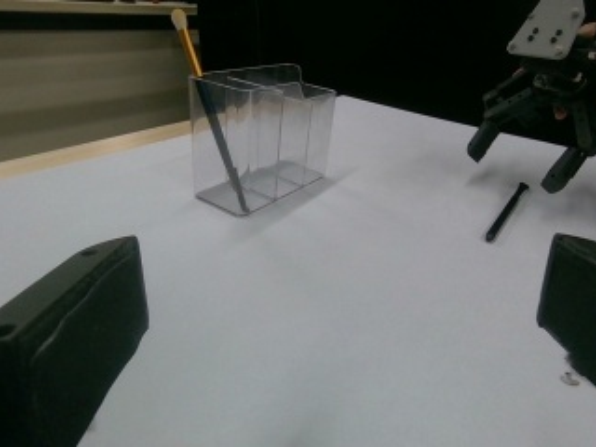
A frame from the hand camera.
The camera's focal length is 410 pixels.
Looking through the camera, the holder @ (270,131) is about 31 centimetres away.
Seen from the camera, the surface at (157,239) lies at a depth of 29 centimetres.
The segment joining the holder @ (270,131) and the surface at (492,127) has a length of 25 centimetres.
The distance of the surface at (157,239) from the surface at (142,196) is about 7 centimetres.
